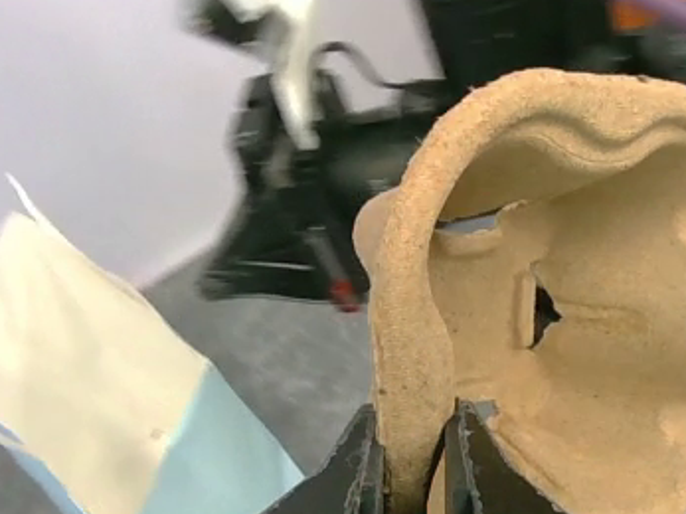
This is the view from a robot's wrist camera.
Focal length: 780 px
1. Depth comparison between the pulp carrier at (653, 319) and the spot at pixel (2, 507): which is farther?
spot at pixel (2, 507)
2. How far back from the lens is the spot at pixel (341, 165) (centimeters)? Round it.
33
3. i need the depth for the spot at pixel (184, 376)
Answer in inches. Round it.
18
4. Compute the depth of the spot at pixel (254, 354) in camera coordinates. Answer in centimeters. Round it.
77
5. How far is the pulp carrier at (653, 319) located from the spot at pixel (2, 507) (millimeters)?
690
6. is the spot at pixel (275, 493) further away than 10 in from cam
Yes
